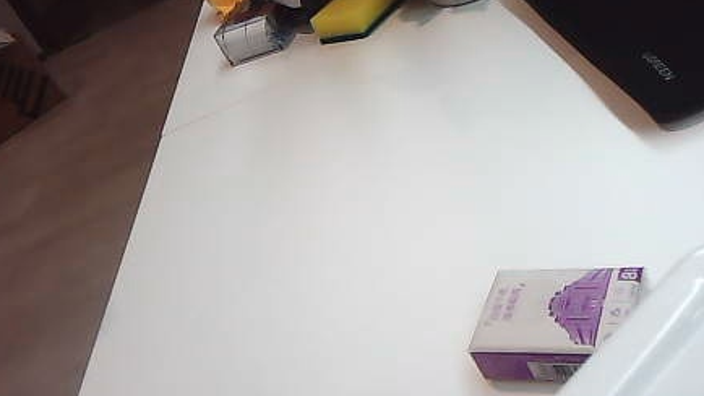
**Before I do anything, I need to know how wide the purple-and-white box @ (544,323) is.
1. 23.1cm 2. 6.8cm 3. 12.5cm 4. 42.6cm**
2

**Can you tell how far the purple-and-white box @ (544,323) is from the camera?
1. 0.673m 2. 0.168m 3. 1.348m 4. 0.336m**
4

